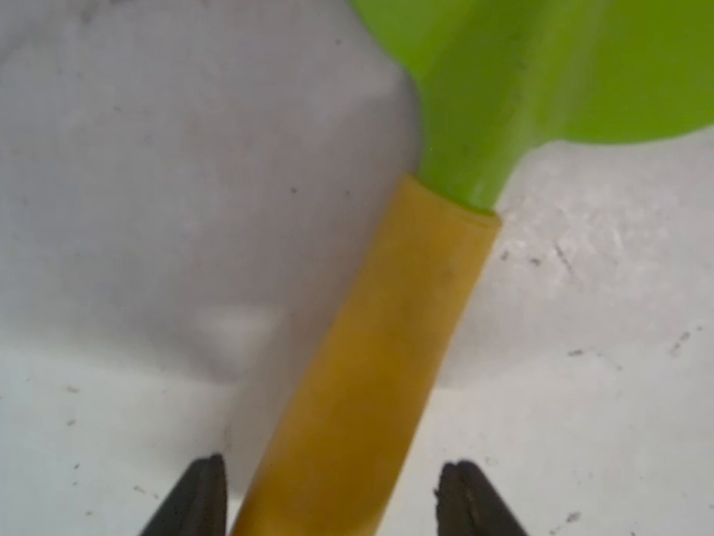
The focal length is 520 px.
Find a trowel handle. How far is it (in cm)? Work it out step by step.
Position in the image: (371, 363)
Endpoints: (287, 409), (404, 460)
Span in pixels = sqrt((404 - 287)^2 + (460 - 409)^2) = 128 px
Actual span ≈ 2.1 cm
Distance from the camera = focal length * actual span / span in pixels = 520 * 2.1 / 128 = 8.5 cm
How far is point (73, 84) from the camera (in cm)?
8.1
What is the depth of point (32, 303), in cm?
10.0
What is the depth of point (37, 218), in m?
0.09
